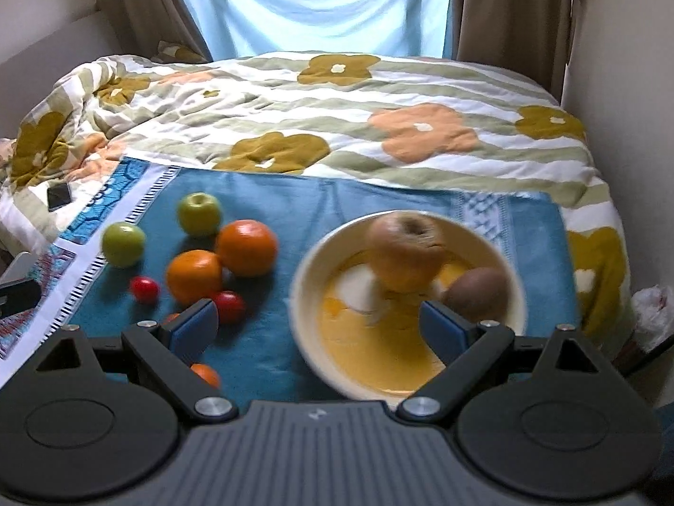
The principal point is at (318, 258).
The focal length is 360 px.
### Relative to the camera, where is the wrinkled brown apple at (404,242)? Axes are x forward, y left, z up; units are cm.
(27.8, -7.2, -1.6)

